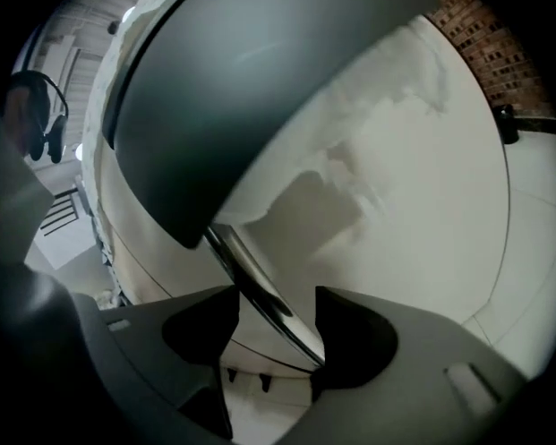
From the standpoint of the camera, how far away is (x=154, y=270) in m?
0.32

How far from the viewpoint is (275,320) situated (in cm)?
8.6

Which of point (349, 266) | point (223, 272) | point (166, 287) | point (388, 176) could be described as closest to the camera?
point (388, 176)

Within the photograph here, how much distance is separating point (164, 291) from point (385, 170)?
0.68 meters

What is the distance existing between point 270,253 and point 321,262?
3.03 inches

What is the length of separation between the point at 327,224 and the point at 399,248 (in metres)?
0.13

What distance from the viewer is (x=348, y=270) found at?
18.9 centimetres

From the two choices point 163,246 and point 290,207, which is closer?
point 290,207

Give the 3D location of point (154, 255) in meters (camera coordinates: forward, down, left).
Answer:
(0.275, 0.087, 0.321)

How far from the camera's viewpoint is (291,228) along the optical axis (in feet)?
0.60

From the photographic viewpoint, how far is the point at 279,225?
0.18 meters

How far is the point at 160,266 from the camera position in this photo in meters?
0.29

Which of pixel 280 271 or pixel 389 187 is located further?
pixel 280 271

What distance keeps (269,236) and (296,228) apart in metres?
0.04

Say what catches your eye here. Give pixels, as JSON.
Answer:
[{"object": "shiny pole", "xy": [257, 284]}]

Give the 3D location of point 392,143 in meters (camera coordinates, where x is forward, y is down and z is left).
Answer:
(0.133, -0.105, -0.154)

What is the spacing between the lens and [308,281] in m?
0.21

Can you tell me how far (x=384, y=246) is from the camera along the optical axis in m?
0.17
